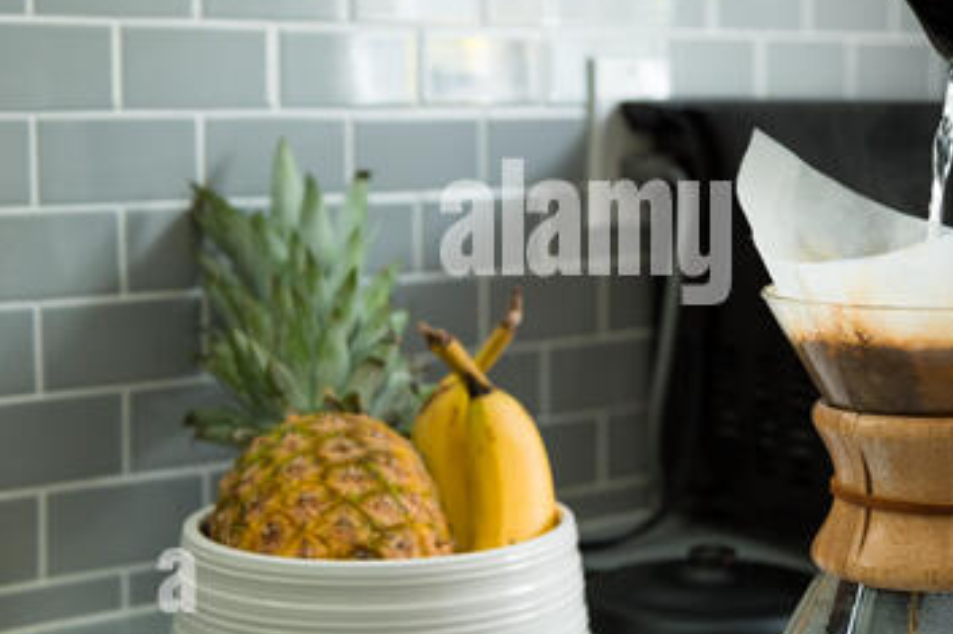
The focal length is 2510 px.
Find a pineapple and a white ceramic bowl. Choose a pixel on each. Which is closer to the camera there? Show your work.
Pineapple: pixel (309, 384), depth ≈ 141.4 cm
White ceramic bowl: pixel (390, 592), depth ≈ 123.6 cm
Comparison: 123.6 < 141.4
Closer: white ceramic bowl
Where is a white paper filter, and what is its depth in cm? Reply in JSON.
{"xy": [940, 268], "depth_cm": 97.3}
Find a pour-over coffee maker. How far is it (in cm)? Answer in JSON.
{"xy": [927, 470], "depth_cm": 97.4}
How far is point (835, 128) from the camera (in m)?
1.533
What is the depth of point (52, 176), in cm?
143.8
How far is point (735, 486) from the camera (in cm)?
164.9
